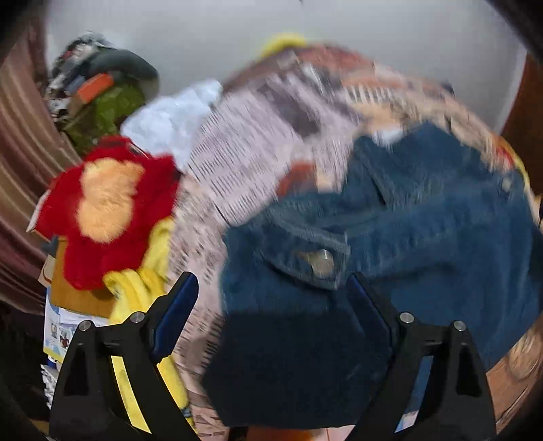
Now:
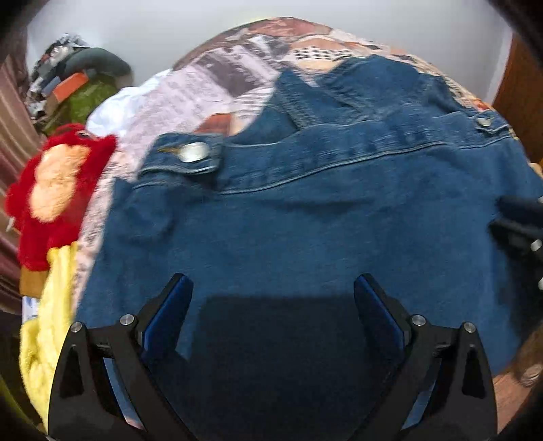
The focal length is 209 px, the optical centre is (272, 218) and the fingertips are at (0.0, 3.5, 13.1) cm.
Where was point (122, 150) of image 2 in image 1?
[194, 178]
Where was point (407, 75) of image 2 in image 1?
[452, 145]
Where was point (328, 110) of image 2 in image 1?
[399, 178]
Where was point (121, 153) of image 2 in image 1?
[194, 182]
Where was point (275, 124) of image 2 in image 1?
[362, 190]
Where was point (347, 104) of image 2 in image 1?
[410, 173]
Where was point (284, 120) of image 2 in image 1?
[369, 187]
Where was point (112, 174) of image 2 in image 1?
[191, 206]
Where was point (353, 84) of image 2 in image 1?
[413, 153]
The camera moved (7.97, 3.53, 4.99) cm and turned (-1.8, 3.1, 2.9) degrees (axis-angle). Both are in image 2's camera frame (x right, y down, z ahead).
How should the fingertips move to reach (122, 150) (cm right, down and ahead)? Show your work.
Same point in image 1: (194, 178)
Lens distortion: too large to triangulate
Estimated depth ≈ 22.7 cm
Right of the camera ≈ -21.3 cm
Down from the camera ≈ -9.6 cm
From the fingertips = (right, down, depth) − fingertips = (-21.3, -9.6, 22.7) − (0.0, 3.5, 13.1) = (-21.3, -13.1, 9.6) cm
Between the fingers? no
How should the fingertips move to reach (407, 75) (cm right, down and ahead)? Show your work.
Same point in image 1: (452, 145)
Lens distortion: too large to triangulate
Estimated depth ≈ 14.3 cm
Right of the camera ≈ 13.9 cm
Down from the camera ≈ -14.7 cm
From the fingertips = (right, down, depth) − fingertips = (13.9, -14.7, 14.3) − (0.0, 3.5, 13.1) = (13.9, -18.2, 1.2) cm
Between the fingers? no
